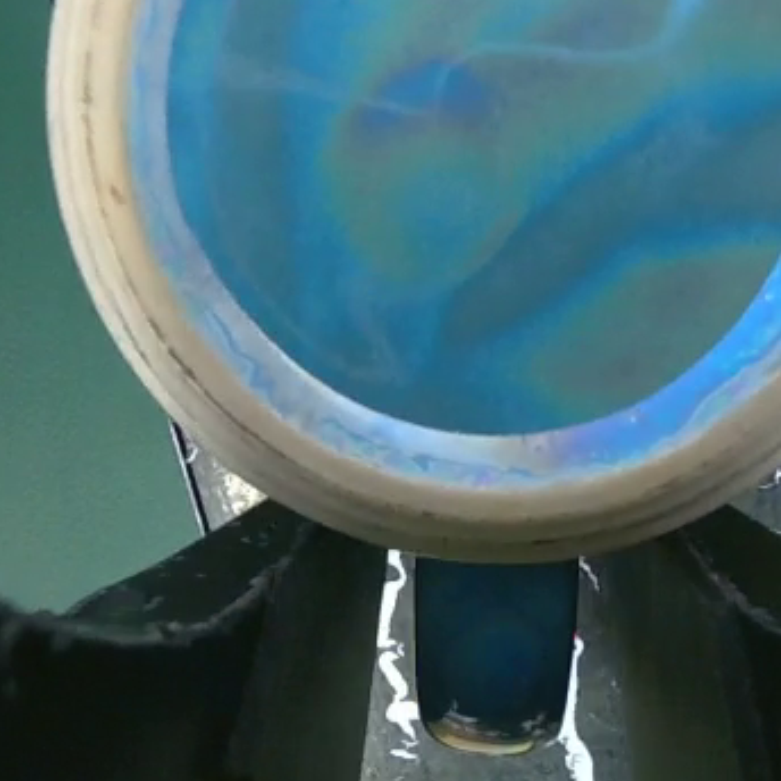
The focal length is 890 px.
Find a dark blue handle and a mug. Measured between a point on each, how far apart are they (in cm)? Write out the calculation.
Dark blue handle: at (491, 620), depth ≈ 9.8 cm
Mug: at (507, 110), depth ≈ 8.2 cm
Offset across the image ≈ 5.2 cm
Depth offset = 9.8 - 8.2 = 1.6 cm
Total distance = √(offset across the image² + depth offset²) = √(5.2² + 1.6²) = 5.4 cm
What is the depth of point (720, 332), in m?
0.083
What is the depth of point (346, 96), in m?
0.082
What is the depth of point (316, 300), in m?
0.084
